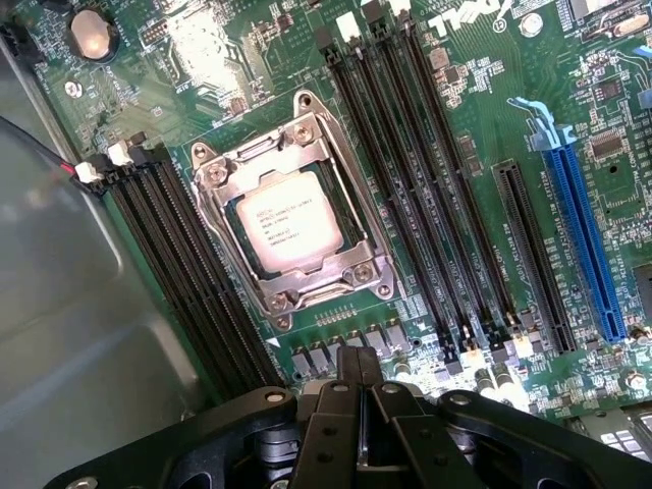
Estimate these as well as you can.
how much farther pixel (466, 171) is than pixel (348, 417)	7.9 cm
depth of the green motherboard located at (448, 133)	16.8 cm
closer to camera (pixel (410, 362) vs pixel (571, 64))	pixel (571, 64)
